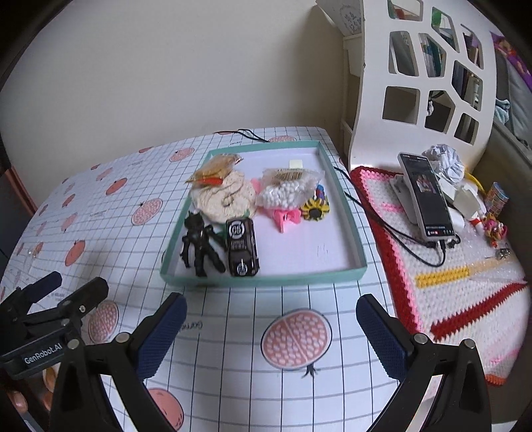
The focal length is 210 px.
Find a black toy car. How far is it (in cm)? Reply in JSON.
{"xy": [242, 248], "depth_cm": 21.7}
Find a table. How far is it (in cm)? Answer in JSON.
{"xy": [233, 319], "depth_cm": 20.1}
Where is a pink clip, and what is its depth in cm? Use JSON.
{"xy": [286, 218], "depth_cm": 26.7}
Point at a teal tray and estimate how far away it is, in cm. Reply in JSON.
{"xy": [346, 213], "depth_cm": 26.2}
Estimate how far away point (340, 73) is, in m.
0.438
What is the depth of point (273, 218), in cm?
28.5
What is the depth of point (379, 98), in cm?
25.4
